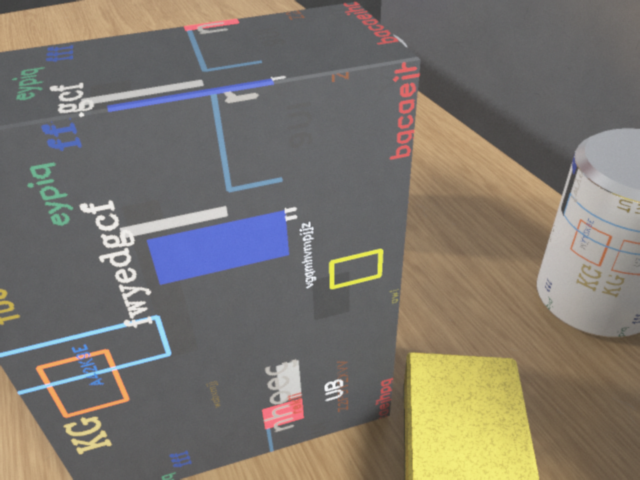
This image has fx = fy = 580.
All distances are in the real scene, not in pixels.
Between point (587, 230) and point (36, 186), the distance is 27.8 cm.
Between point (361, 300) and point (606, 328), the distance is 18.6 cm.
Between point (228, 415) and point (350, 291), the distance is 8.9 cm.
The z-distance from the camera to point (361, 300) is 25.4 cm.
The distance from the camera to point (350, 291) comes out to 24.8 cm.
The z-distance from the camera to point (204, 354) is 24.5 cm.
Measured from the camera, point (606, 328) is 35.2 cm away.
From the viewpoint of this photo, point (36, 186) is 17.5 cm away.
